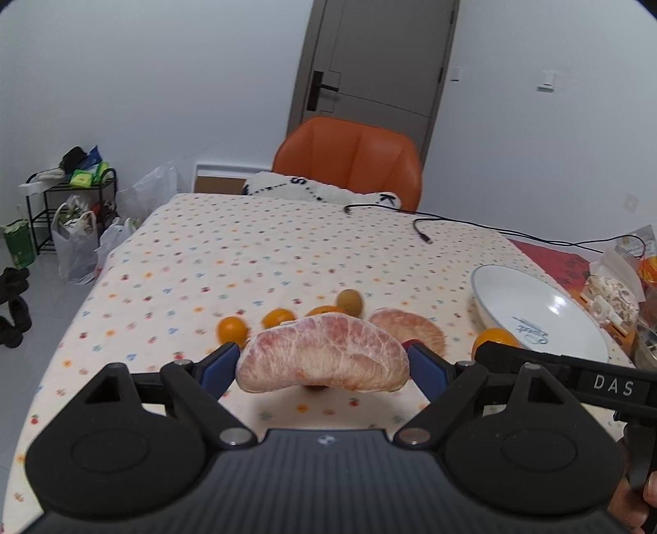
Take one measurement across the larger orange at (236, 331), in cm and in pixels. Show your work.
Actual size ≈ 2.4 cm
Opposite edges: (216, 327), (248, 334)
Size in pixels = sqrt((248 - 216)^2 + (334 - 327)^2) = 33 px
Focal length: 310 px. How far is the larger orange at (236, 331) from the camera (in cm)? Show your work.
Distance from the camera = focal length * actual size / size in pixels = 310 * 2.4 / 33 = 22.5 cm
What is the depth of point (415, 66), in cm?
144.7
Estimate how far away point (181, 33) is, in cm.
110.1
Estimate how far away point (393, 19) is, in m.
1.266
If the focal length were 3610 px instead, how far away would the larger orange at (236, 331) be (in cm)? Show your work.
Distance from the camera = focal length * actual size / size in pixels = 3610 * 2.4 / 33 = 262.5 cm
